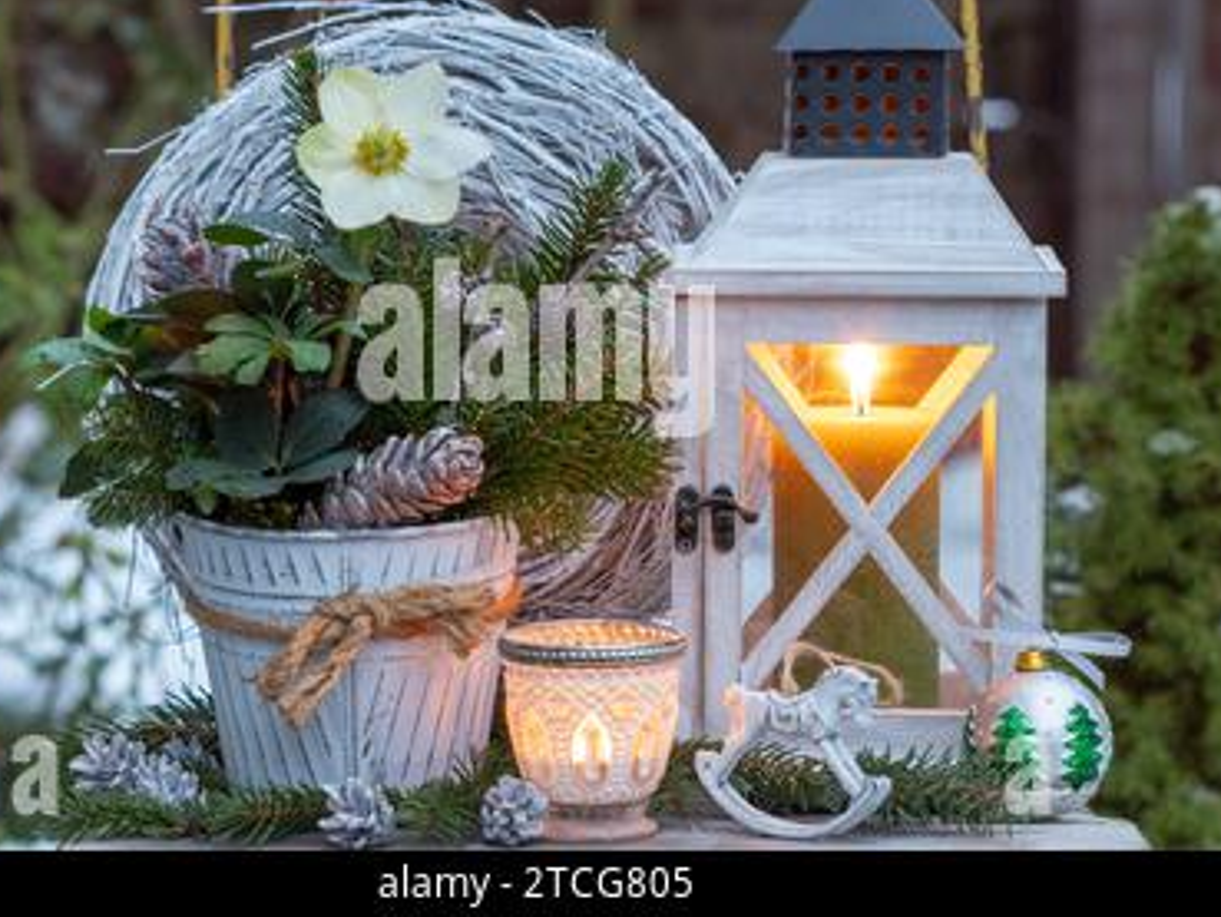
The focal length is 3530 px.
Measured along its longest side, the candle inside lantern at <822, 528> is about sixteen centimetres.
From the image, the width of the candle inside lantern at <822, 528> is estimated at seven centimetres.
Looking through the camera, the candle inside lantern at <822, 528> is about one hundred fifty-one centimetres away.
Measured across, the white twig wreath comes to twenty-nine centimetres.
In reality, the white planter pot is fourteen centimetres wide.
The scene depth at the white wooden lantern at <865, 382> is one hundred fifty-one centimetres.
